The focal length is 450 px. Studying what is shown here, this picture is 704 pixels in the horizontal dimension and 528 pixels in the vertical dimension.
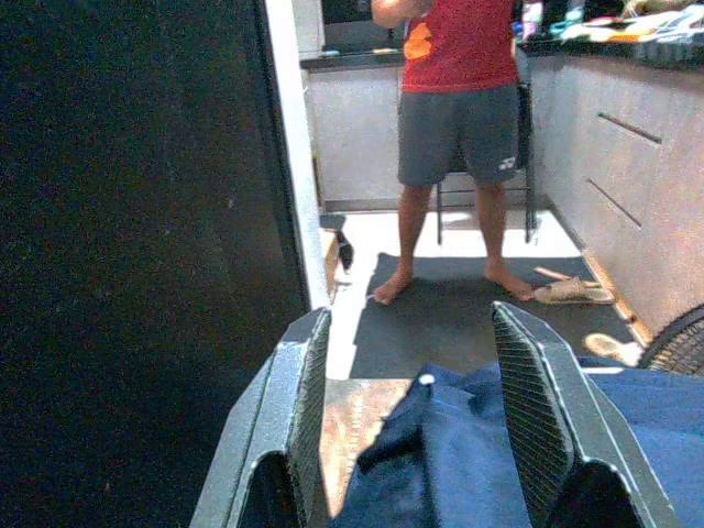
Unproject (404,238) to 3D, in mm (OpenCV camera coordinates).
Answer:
(146, -83, 1371)

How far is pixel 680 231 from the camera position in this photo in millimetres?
968

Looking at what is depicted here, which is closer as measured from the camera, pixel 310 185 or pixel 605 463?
pixel 605 463

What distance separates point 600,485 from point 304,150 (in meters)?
0.998

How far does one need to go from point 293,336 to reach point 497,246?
4.405 feet

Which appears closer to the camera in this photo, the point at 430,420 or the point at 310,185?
the point at 430,420

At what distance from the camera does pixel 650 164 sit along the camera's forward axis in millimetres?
1075

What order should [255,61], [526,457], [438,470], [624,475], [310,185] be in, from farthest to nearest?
[310,185]
[255,61]
[438,470]
[526,457]
[624,475]

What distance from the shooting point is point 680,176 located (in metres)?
0.964

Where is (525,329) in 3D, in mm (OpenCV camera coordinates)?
(35, 13, 94)

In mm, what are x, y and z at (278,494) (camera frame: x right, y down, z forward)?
(-12, 37, 71)

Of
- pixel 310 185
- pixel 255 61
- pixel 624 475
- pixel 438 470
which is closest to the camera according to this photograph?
pixel 624 475

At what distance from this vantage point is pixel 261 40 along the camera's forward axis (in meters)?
0.823

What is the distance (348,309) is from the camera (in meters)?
1.338

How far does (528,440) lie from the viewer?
83 mm

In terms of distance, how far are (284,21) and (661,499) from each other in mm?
1005

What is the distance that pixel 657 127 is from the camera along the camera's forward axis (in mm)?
1051

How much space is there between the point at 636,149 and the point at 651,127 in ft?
0.241

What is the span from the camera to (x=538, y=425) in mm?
78

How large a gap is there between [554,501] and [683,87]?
1.193 m

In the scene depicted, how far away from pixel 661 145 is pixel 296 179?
848 millimetres

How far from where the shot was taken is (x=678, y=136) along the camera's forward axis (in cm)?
97.4

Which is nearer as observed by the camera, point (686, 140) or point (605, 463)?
point (605, 463)
